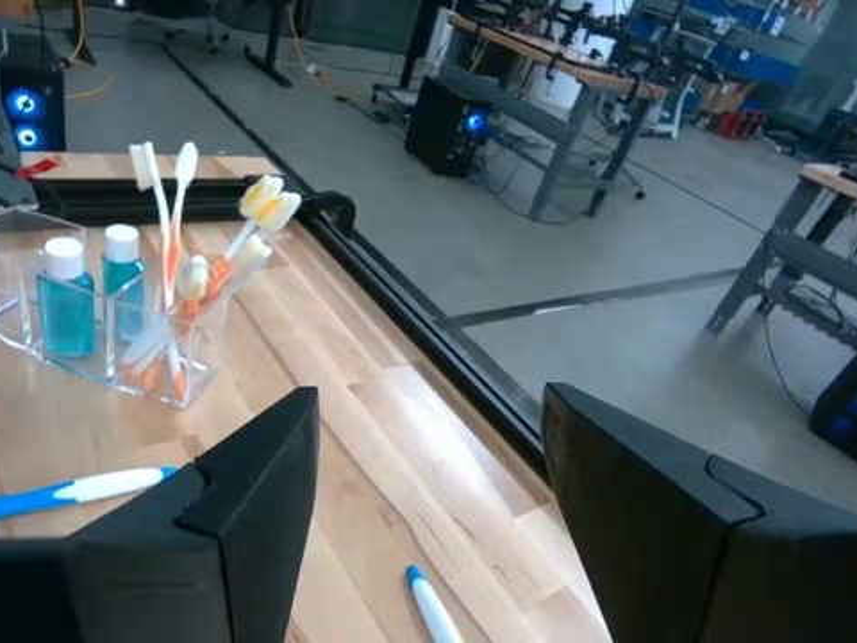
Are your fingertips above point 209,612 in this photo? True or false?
true
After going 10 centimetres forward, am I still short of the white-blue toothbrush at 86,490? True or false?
true
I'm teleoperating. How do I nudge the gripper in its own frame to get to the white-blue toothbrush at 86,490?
18.7 centimetres left, then 16.0 centimetres down, then 18.6 centimetres forward
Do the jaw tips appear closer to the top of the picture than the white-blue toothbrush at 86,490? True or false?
true
